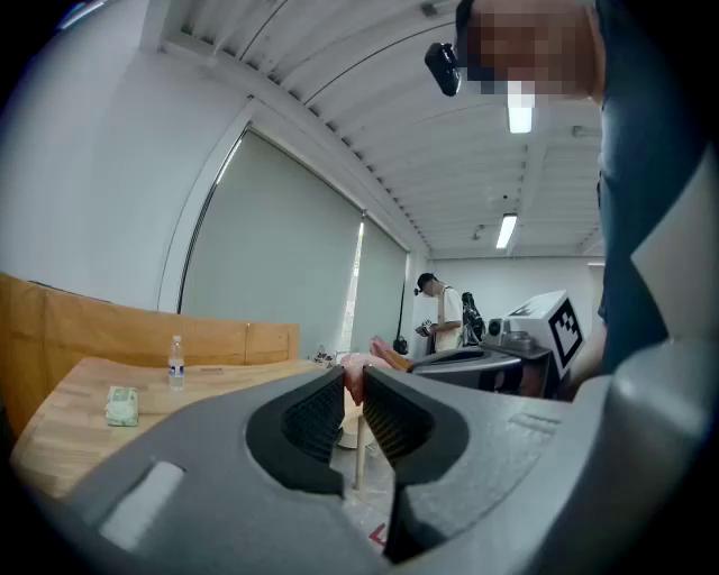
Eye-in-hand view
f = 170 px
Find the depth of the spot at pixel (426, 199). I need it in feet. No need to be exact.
8 ft
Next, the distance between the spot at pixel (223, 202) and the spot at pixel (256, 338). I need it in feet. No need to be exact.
3 ft
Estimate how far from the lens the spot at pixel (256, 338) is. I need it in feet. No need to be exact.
3 ft
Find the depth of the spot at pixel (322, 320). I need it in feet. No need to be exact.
6 ft
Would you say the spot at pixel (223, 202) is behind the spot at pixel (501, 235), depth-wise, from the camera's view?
No
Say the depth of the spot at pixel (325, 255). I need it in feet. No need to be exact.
6 ft
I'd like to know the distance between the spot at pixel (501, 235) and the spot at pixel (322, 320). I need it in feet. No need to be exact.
10 ft
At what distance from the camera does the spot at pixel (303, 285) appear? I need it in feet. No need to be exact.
6 ft
